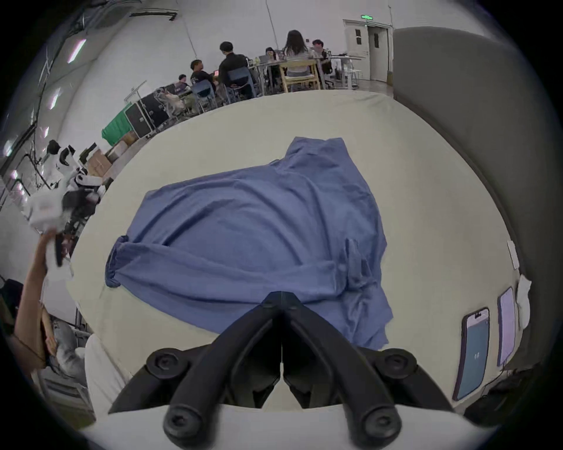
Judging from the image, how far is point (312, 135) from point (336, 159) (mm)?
~174 millimeters
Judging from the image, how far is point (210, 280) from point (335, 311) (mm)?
~197 millimeters
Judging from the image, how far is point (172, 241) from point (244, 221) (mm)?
~176 millimeters
